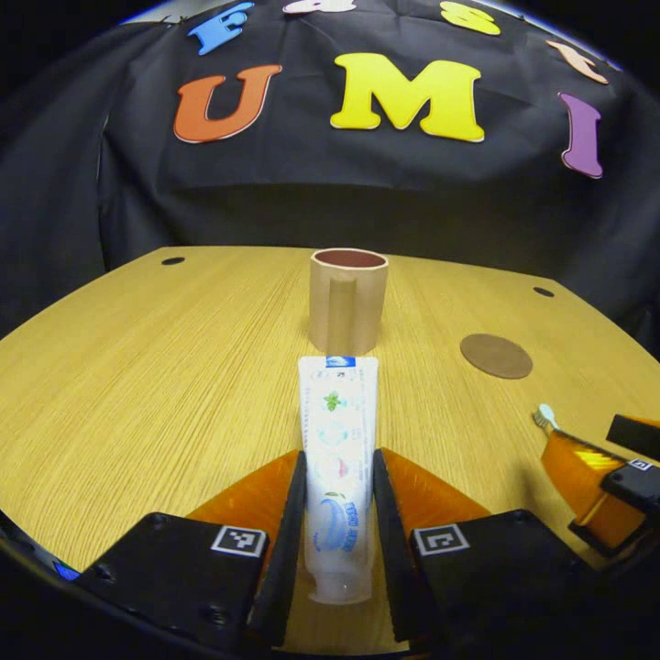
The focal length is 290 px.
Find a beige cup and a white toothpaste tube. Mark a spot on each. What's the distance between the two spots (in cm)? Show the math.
Beige cup: pixel (346, 296), depth ≈ 21.4 cm
White toothpaste tube: pixel (338, 379), depth ≈ 13.9 cm
Difference across the image ≈ 5.7 cm
Depth difference = 21.4 − 13.9 = 7.5 cm
Straight-line distance = √(difference across the image² + depth difference²) = √(5.7² + 7.5²) = 9.4 cm
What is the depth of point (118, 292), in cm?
36.7
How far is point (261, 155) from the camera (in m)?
0.521
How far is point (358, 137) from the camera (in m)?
0.487
